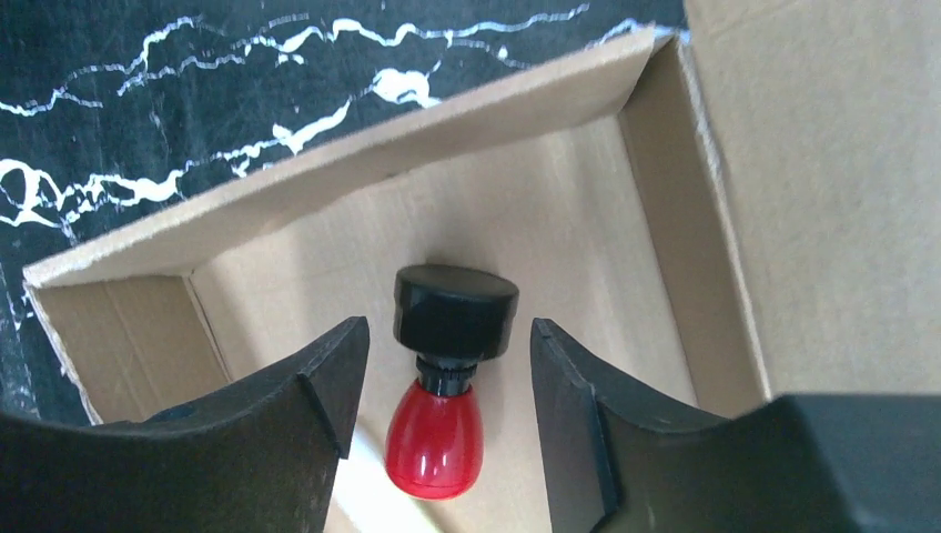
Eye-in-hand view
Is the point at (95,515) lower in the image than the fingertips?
yes

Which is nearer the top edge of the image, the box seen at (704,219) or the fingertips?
the box seen at (704,219)

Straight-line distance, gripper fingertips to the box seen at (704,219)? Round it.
8 centimetres

